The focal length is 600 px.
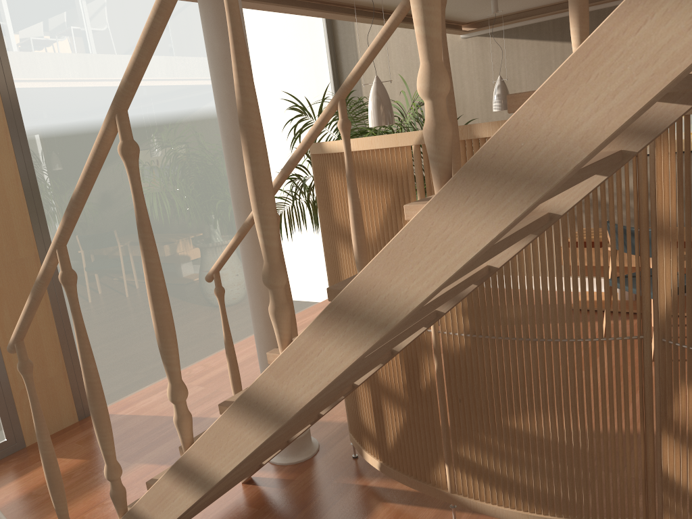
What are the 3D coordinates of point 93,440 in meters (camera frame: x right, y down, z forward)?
(-1.58, 1.13, 3.76)

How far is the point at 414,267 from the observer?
3.44ft

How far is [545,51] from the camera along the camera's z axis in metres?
5.13

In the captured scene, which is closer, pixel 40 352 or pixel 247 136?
pixel 247 136

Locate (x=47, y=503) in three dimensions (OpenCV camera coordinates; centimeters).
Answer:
(-155, 127, 311)

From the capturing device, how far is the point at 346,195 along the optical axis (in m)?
2.56

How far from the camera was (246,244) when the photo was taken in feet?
9.80

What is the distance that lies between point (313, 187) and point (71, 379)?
7.18 ft

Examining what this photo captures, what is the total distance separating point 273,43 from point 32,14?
2.27 m

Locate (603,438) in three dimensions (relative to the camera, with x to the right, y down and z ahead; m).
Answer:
(0.92, 0.64, 2.15)

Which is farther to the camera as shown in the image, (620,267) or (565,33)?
(565,33)

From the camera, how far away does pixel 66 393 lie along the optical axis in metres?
3.99

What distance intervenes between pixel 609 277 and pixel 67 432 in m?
3.81

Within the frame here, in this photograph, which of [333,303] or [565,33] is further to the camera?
[565,33]

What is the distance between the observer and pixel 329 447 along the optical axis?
10.8 feet

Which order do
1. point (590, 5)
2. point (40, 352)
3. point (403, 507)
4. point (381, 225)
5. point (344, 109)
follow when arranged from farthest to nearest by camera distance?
point (590, 5), point (40, 352), point (403, 507), point (381, 225), point (344, 109)

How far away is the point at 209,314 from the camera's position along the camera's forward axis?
16.4ft

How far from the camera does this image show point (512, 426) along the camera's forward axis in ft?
7.45

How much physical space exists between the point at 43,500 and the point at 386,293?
2.90 m

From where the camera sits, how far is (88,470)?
3.39 m

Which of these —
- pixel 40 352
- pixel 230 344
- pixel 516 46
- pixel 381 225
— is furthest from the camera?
pixel 516 46

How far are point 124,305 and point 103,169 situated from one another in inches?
38.5

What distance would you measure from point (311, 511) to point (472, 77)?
4.20 m
